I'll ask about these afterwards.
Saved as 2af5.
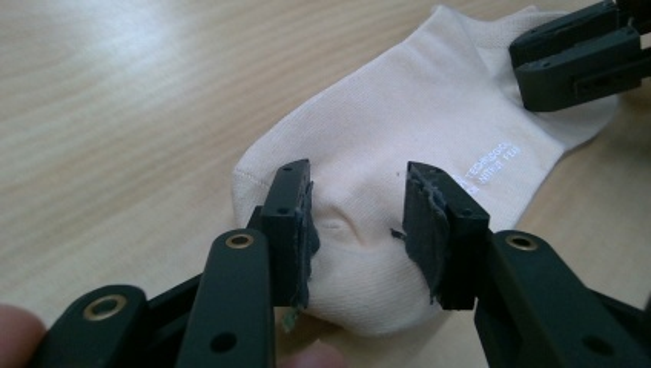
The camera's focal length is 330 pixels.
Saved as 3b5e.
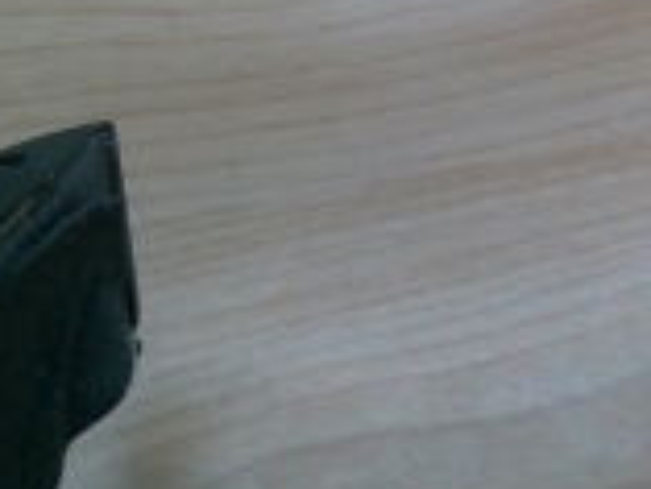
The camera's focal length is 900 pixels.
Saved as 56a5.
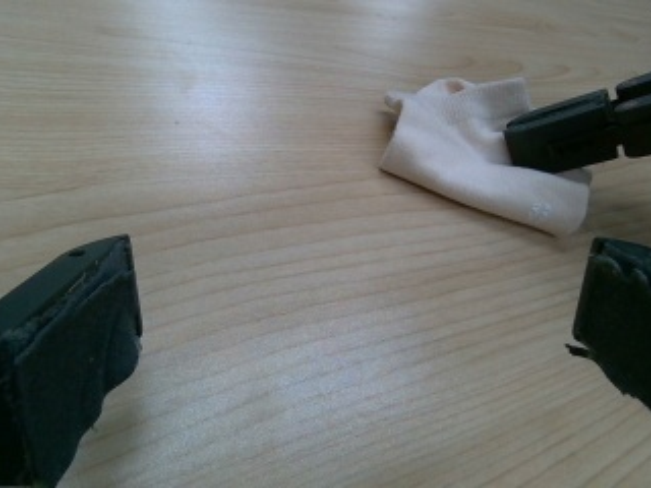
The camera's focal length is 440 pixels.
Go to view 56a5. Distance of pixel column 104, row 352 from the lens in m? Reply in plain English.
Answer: The camera is 0.074m from pixel column 104, row 352.
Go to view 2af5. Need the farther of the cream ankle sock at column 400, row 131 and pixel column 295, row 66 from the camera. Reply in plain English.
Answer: My answer is pixel column 295, row 66.
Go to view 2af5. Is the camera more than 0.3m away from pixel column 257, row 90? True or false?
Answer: false
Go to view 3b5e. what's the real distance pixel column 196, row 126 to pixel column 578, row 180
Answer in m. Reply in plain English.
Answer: That's roughly 0.058m.
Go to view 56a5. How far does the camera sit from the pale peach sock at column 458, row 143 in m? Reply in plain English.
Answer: I'd estimate 0.189m.
